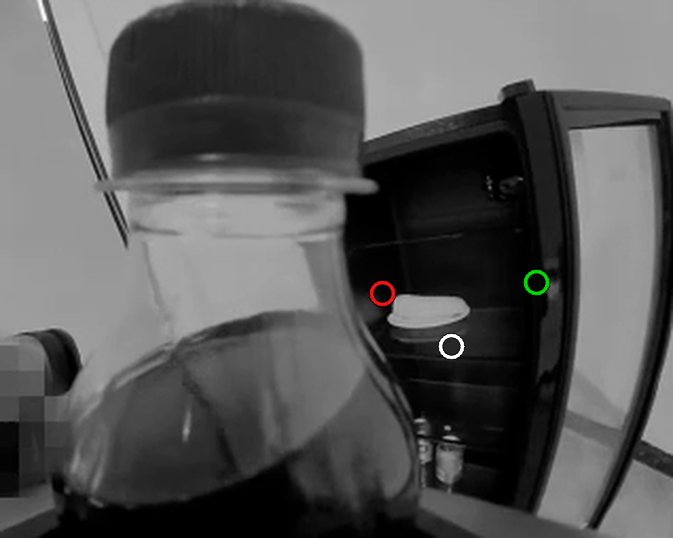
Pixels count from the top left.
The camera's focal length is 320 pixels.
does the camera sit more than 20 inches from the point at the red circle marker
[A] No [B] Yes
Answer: B
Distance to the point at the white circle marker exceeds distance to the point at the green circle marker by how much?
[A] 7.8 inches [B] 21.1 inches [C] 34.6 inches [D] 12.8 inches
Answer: D
